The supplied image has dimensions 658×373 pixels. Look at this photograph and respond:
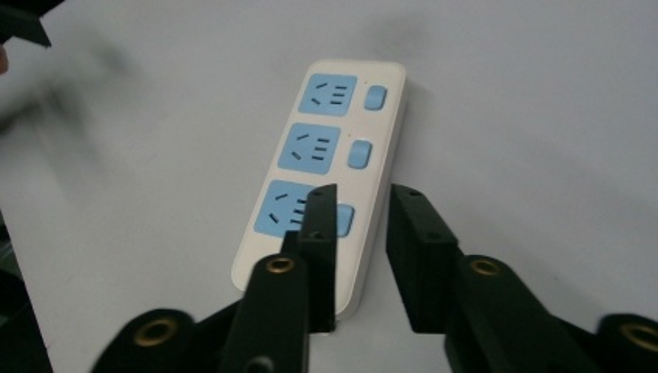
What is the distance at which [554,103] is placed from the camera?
0.702ft

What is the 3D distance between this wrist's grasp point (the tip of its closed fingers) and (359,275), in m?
0.08

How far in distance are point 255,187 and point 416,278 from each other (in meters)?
0.18

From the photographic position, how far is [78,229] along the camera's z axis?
270mm

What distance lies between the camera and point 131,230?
25.6cm

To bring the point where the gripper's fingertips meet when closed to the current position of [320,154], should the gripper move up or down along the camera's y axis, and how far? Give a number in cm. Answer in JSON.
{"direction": "up", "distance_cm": 2.6}

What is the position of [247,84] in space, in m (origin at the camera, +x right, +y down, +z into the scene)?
(-0.070, -0.088, 0.293)

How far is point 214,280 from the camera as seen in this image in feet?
0.73

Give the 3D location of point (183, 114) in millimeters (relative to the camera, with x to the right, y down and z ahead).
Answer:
(-127, -63, 297)

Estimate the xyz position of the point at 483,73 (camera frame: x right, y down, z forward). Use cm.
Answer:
(11.0, -8.0, 23.8)

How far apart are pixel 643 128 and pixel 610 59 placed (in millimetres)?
54

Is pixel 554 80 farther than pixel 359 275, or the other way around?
pixel 554 80

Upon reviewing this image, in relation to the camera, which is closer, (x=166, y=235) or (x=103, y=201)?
(x=166, y=235)

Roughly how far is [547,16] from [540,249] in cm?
17.6

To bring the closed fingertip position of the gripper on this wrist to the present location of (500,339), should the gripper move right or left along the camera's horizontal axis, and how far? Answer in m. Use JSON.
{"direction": "right", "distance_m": 0.018}

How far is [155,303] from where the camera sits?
0.23 metres

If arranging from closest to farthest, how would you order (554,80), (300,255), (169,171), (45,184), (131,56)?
(300,255) → (554,80) → (169,171) → (45,184) → (131,56)

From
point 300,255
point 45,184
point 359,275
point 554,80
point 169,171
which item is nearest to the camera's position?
point 300,255

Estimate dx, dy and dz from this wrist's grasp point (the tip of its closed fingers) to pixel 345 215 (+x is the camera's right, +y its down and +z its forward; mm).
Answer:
(0, 9, 74)

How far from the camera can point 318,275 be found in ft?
0.26

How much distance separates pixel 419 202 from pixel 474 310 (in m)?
0.04

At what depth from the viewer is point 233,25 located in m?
0.33

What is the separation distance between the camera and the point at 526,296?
0.206 ft

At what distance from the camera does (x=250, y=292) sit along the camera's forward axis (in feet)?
0.21

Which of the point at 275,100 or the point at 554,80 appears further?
the point at 275,100

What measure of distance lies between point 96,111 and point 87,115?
11mm

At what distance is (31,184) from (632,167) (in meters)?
0.46
